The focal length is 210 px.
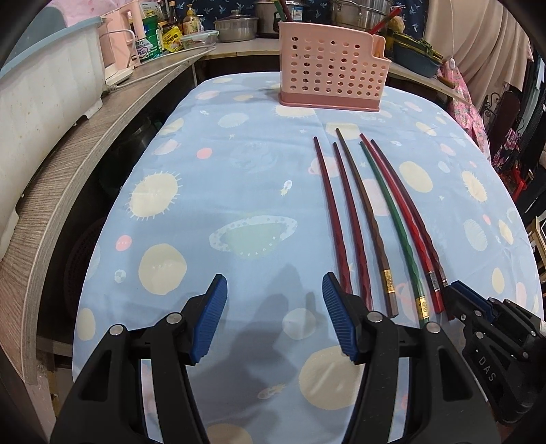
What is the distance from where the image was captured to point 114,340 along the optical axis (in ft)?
0.17

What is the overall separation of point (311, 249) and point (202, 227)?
9.6cm

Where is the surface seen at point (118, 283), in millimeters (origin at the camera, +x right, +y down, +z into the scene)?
(-141, 56, 146)

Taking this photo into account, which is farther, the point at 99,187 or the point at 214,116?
the point at 99,187

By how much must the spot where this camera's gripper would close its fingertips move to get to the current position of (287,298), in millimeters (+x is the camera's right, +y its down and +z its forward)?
(10, 21, 16)

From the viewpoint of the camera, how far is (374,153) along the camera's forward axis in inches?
9.14

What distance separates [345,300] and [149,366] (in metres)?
0.15

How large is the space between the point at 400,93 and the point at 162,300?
0.63 metres

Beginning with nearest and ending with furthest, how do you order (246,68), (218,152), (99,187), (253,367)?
(253,367) → (218,152) → (99,187) → (246,68)

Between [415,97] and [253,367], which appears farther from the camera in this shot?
[415,97]

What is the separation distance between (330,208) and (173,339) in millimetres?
164

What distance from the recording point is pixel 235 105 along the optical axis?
30.7 cm

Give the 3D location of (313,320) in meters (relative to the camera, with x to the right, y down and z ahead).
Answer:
(0.028, 0.071, 0.137)

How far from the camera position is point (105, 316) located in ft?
0.42

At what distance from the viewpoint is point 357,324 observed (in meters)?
0.07

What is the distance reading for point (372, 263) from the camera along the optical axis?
16.0 centimetres

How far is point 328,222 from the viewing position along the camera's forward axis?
0.18 meters

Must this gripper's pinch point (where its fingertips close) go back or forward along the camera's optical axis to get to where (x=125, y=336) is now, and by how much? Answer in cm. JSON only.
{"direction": "back", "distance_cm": 7.4}

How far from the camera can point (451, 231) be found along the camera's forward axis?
17.4 cm

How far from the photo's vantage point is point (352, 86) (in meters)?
0.27

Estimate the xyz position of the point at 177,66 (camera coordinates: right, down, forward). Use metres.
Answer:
(-0.202, -0.324, 0.316)

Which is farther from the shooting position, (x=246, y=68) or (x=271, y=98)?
(x=246, y=68)

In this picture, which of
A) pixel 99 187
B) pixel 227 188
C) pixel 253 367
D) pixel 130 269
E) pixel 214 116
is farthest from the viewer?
pixel 99 187

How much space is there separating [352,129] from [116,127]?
32.1cm

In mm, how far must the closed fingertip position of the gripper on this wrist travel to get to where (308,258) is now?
44

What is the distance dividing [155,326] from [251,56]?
710 millimetres

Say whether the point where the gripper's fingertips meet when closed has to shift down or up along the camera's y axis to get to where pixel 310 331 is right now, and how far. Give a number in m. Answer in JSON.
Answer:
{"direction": "down", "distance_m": 0.043}
